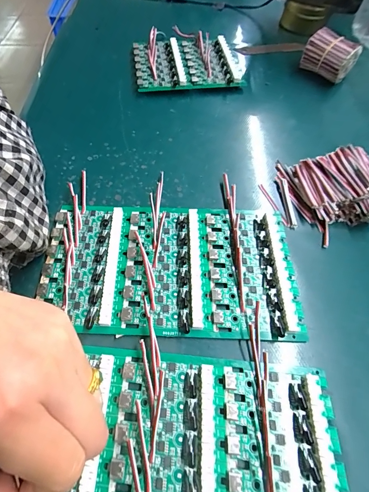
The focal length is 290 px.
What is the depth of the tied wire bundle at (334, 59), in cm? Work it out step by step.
Edge pixels: (306, 43), (352, 67)
True span ~ 6.3 cm
Span in the image = sqrt((352 - 306)**2 + (67 - 43)**2) = 52 px
Depth = focal length * true span / span in the image = 290 * 6.3 / 52 = 35.1 cm
